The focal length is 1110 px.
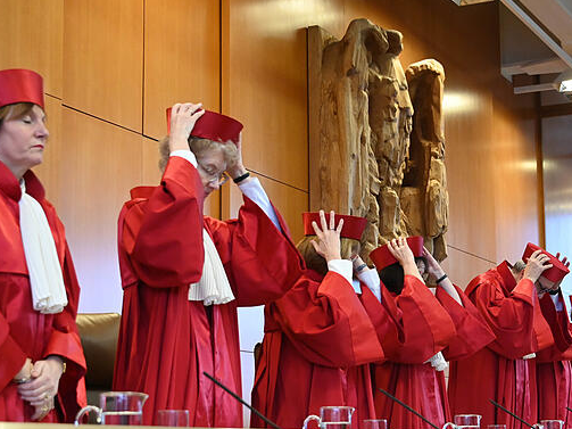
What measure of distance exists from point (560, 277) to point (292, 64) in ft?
6.55

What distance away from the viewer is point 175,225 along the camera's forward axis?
10.5 feet

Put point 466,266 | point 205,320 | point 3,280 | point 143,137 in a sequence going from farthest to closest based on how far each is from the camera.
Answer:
point 466,266
point 143,137
point 205,320
point 3,280

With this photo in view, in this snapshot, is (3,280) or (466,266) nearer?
(3,280)

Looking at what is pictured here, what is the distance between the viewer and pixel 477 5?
10.2 meters

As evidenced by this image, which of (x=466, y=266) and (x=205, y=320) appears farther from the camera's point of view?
(x=466, y=266)

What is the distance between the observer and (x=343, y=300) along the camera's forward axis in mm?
4091

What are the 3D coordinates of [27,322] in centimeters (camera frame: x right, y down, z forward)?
(-64, 27, 277)

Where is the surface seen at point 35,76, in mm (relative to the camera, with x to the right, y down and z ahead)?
(-656, -361, 2911)

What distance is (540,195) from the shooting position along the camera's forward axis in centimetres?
1180

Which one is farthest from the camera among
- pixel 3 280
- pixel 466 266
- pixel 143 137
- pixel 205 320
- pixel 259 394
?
pixel 466 266

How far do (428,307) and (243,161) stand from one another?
1583 millimetres

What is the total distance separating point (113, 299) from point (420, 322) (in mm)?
1359

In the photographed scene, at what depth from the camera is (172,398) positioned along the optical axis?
10.9 feet

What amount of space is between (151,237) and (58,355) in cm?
53

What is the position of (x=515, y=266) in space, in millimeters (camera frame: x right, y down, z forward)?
(1337, 304, 6449)

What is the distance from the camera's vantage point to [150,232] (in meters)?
3.19

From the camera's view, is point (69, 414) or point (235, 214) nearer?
point (69, 414)

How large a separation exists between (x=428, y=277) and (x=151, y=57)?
1.90 m

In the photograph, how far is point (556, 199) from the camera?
39.2 ft

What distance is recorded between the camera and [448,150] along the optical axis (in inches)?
355

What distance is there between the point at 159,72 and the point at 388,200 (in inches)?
88.0

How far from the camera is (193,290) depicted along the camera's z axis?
3444 mm
